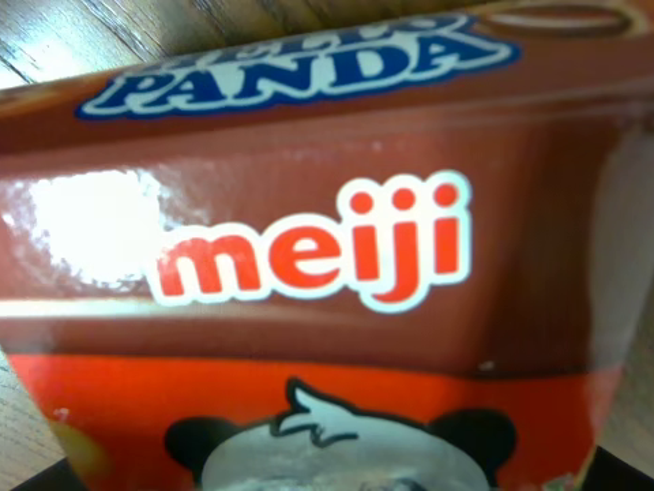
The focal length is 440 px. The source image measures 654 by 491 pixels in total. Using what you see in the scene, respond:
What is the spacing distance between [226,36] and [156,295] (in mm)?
44

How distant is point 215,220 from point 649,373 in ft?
0.396

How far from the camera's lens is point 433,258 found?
0.045m

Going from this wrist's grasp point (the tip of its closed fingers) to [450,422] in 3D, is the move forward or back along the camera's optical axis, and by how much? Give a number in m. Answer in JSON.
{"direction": "back", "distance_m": 0.042}

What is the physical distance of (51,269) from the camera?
0.155ft

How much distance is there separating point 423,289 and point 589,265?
1.8 cm

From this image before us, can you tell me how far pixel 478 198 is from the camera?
0.140ft

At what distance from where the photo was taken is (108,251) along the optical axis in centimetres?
4.6

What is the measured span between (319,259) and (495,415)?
2.9cm

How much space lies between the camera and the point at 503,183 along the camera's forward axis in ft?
0.138

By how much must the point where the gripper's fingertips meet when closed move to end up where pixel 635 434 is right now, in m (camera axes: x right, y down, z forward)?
(0.087, 0.019, 0.028)

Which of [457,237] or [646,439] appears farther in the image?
[646,439]

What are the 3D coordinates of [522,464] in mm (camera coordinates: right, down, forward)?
(25, 28, 56)

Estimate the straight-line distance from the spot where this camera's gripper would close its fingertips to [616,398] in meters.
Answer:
0.079

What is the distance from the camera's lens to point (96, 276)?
0.047 m

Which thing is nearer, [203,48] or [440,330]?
[440,330]

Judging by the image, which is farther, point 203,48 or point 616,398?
point 616,398

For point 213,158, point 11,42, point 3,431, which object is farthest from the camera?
point 3,431

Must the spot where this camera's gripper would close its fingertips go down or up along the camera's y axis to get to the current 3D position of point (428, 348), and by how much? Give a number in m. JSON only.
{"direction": "up", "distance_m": 0.023}

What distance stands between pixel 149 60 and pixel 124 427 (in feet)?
0.179

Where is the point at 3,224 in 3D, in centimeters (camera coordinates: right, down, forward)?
(-3.4, -0.2, 4.6)

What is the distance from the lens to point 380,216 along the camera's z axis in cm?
4.3

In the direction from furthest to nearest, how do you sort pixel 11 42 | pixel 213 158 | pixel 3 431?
pixel 3 431 → pixel 11 42 → pixel 213 158

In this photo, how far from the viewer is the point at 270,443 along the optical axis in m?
0.056

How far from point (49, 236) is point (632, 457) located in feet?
0.516

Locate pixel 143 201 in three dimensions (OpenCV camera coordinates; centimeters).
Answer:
(-1.8, -0.4, 4.4)

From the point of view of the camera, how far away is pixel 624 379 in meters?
0.112
